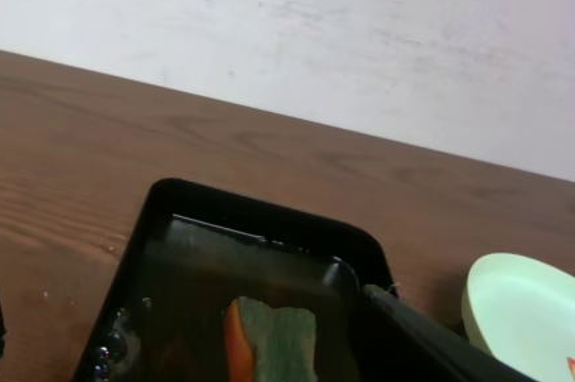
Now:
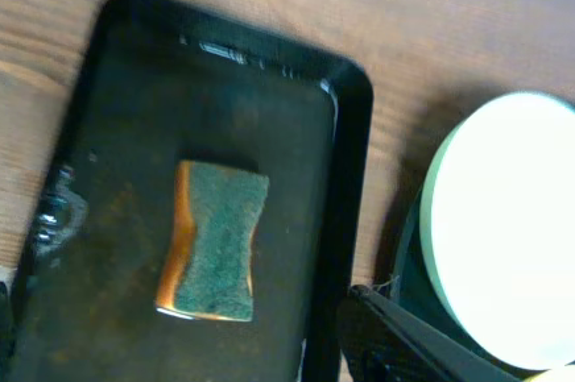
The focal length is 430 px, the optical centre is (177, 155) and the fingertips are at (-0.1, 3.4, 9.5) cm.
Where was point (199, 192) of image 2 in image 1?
[252, 323]
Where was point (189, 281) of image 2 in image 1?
out of view
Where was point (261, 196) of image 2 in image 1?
[312, 328]
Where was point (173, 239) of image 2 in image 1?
[231, 379]
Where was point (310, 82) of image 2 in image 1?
[325, 256]
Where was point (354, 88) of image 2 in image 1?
[364, 247]
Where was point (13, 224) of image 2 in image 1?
[64, 369]
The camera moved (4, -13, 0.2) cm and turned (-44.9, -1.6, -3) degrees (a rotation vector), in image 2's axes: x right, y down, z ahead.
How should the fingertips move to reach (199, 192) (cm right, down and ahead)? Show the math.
Match in image 1: (252, 323)
Lens distortion: small
Corrected for the turn = (252, 323) rotated by (44.9, 1.6, 3) degrees = (266, -28)
Shift in y = -28 - 192 = -220 px
Pixels from centre = -28 - 155 = -183 px
Depth = (focal length * move down - pixels from centre * move ahead) / shift = (430 * (-13) - (-183) * 0.2) / (-220) = (-5590 - (-36.6)) / (-220) = -5553.4 / (-220) = 25.2 cm
Right of the camera = (x - centre x) * depth / focal length = (199 - 177) * 25.2 / 430 = 1.3 cm
Down from the camera = (y - centre y) * depth / focal length = (192 - 155) * 25.2 / 430 = 2.2 cm
From the fingertips = (right, down, depth) - fingertips = (1.3, 2.2, 25.2) - (-0.1, 3.4, 9.5) = (1.4, -1.2, 15.7) cm
Would closing now pinch that exact spot? no
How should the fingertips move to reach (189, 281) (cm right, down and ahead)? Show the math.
Match in image 1: out of view, so can't triangulate
Depth ≈ 24.3 cm
Right of the camera = (x - centre x) * depth / focal length = (189 - 177) * 24.3 / 430 = 0.7 cm
Down from the camera = (y - centre y) * depth / focal length = (281 - 155) * 24.3 / 430 = 7.1 cm
From the fingertips = (right, down, depth) - fingertips = (0.7, 7.1, 24.3) - (-0.1, 3.4, 9.5) = (0.8, 3.7, 14.8) cm
Would closing now pinch that exact spot? no
